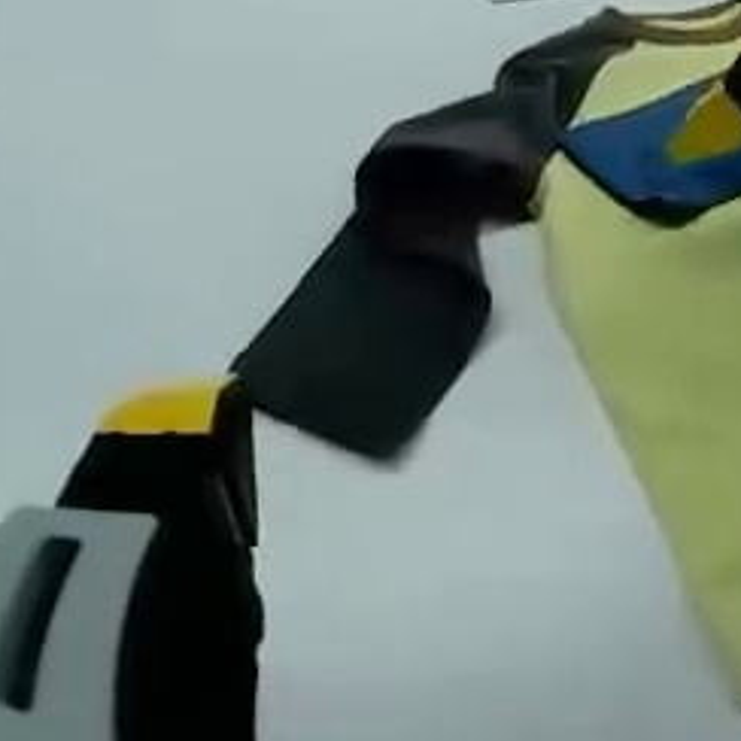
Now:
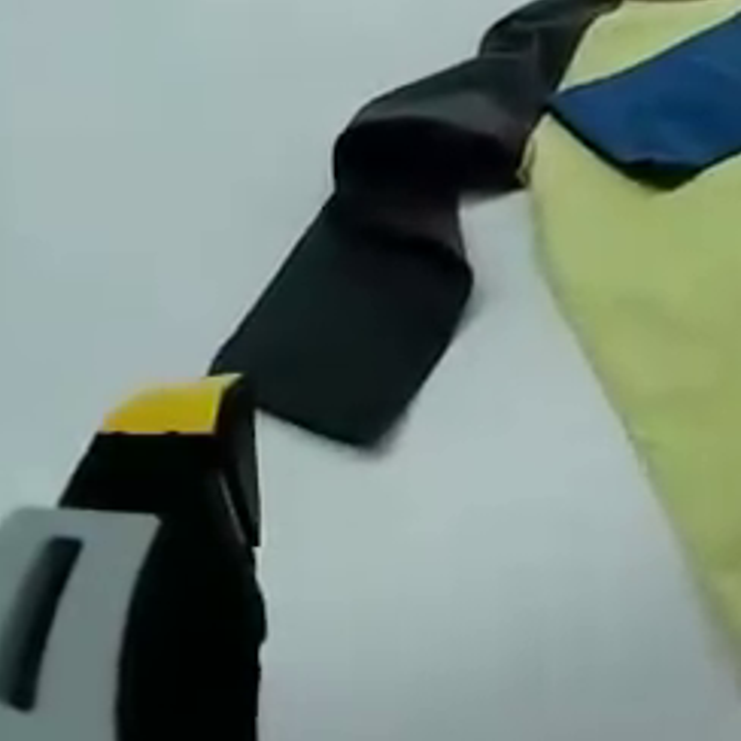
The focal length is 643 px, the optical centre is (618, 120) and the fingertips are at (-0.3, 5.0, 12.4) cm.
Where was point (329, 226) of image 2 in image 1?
[349, 245]
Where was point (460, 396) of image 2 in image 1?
[472, 415]
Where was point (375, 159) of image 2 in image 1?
[395, 183]
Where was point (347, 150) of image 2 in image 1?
[369, 173]
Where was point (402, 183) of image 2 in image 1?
[421, 208]
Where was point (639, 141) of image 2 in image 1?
[646, 180]
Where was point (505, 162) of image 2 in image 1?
[519, 193]
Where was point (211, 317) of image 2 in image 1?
[226, 326]
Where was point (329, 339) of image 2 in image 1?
[347, 355]
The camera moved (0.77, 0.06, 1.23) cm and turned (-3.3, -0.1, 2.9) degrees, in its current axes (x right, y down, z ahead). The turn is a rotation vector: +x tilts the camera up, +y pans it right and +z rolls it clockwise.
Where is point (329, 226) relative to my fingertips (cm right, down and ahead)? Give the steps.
Match in image 1: (349, 245)
Lens distortion: too large to triangulate
Estimated depth ≈ 27.6 cm
Right of the camera ≈ -13.5 cm
Down from the camera ≈ 5.0 cm
Offset = (right, down, depth) - fingertips = (-13.5, 5.0, 27.6) - (-0.3, 5.0, 12.4) = (-13.2, 0.0, 15.2) cm
If I closed now, would that point be between the fingertips? no
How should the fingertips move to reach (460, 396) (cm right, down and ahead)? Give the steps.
Match in image 1: (472, 415)
Lens distortion: significant, but it mostly cancels in the depth
Corrected for the turn = (472, 415) rotated by (3.3, 0.1, -2.9) degrees = (491, 378)
Parallax in x = 491 - 460 = 31 px
Pixels from centre = 491 - 618 = -127 px
Depth = (focal length · move right - pixels from centre · move ahead) / parallax = (643 · 0.77 - (-127) · 1.23) / 31 = (495.11 - (-156.21)) / 31 = 651.32 / 31 = 21.0 cm
Right of the camera ≈ -5.7 cm
Down from the camera ≈ 9.9 cm
Offset = (right, down, depth) - fingertips = (-5.7, 9.9, 21.0) - (-0.3, 5.0, 12.4) = (-5.4, 4.9, 8.6) cm
If I closed now, would that point be between the fingertips? no
